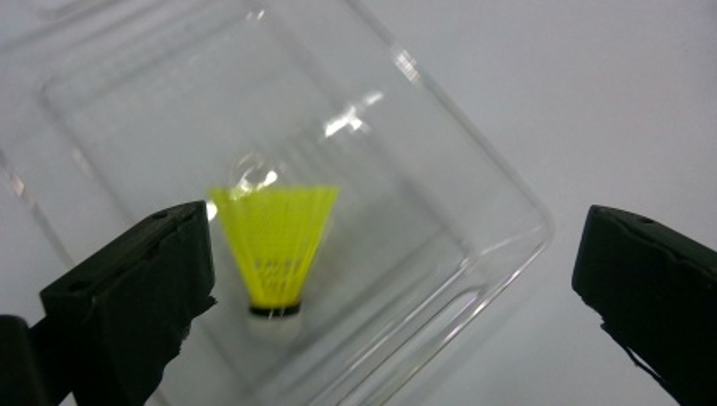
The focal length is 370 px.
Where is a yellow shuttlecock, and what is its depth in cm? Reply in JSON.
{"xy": [276, 246], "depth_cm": 19.9}
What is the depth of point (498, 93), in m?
0.25
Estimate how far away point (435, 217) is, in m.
0.23
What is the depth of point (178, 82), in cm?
23.2
